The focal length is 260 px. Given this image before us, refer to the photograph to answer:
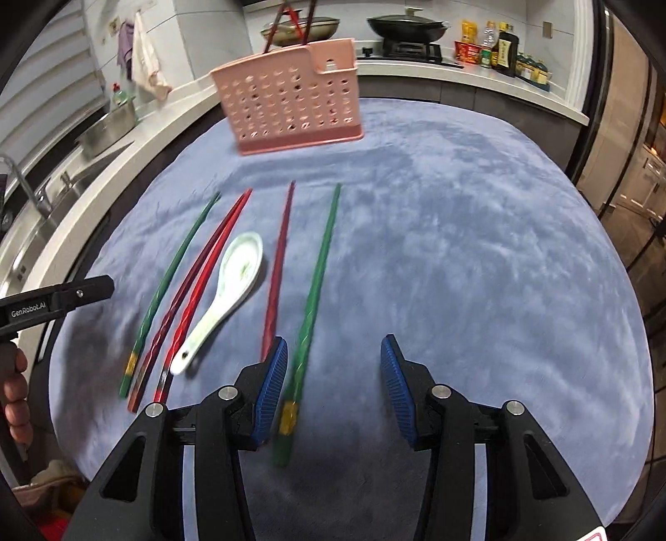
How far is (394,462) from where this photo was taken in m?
0.112

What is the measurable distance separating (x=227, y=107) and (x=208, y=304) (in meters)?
0.272

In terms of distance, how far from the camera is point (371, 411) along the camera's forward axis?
0.429 ft

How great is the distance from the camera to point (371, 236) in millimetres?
204

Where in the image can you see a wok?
(406, 27)

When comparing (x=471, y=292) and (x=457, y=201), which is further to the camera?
(x=457, y=201)

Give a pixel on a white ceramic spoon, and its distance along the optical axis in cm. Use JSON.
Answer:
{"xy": [227, 291], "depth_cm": 18.4}

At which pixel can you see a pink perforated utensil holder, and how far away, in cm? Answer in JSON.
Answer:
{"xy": [291, 104], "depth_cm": 27.0}

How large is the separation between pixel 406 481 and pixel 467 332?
99mm

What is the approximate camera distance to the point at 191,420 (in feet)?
0.223

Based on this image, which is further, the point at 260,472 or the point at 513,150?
the point at 513,150

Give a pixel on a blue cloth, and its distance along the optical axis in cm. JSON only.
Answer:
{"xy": [478, 249], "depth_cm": 18.3}

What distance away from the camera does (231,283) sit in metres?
0.189

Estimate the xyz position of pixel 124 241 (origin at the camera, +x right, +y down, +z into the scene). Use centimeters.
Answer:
(-27.6, -5.1, 25.3)

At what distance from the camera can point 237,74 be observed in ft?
0.748

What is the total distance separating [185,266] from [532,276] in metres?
0.300

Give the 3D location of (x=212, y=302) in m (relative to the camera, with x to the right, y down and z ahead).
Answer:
(-0.096, 0.018, 0.187)

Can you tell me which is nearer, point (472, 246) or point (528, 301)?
point (528, 301)

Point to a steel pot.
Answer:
(108,129)

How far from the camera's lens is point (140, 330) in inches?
6.80

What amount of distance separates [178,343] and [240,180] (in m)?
0.208

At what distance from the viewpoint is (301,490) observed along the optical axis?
106mm
